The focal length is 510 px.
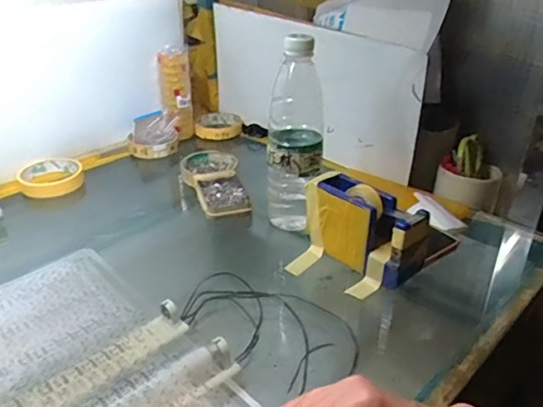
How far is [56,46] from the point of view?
97.7 cm

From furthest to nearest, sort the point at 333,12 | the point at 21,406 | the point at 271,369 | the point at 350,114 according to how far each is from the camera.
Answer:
1. the point at 333,12
2. the point at 350,114
3. the point at 271,369
4. the point at 21,406

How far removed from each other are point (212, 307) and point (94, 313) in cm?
25.7

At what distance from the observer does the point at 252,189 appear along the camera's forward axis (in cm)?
95.1

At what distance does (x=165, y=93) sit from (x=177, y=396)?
0.59 meters

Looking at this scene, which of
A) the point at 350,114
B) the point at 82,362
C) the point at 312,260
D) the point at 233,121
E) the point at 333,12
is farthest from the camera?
the point at 233,121

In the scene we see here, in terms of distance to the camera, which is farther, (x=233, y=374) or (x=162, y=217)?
(x=162, y=217)

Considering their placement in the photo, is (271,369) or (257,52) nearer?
(271,369)

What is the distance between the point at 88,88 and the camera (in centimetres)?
100.4

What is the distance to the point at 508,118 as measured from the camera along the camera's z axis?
2.727 ft

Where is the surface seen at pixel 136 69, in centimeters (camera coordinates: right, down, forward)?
(-25.4, -25.3, 95.7)

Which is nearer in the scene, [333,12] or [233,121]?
[333,12]

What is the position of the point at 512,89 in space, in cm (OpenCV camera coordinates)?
(35.0, -16.5, 74.5)

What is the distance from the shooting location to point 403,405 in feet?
1.13

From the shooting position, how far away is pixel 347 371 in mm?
675

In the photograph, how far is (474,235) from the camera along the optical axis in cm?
68.8

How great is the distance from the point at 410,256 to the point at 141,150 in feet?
1.61

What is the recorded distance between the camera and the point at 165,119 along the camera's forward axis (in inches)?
34.88

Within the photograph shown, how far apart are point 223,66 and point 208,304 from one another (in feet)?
1.49

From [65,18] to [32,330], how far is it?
0.69 meters

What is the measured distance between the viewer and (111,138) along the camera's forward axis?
1.04 meters

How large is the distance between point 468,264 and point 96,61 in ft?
2.47

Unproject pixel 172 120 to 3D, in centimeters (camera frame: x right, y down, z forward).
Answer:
(-17.3, -14.5, 89.1)
